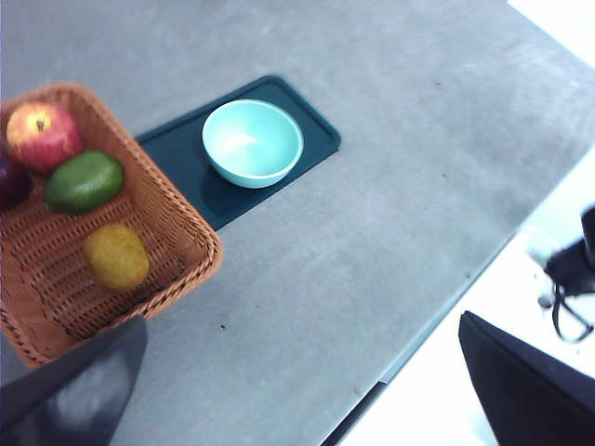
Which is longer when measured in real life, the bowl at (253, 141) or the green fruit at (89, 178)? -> bowl
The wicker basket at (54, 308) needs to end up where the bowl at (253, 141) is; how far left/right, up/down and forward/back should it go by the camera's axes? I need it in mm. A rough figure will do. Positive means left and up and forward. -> -177, 195, 152
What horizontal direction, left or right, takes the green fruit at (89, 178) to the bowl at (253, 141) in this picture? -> right
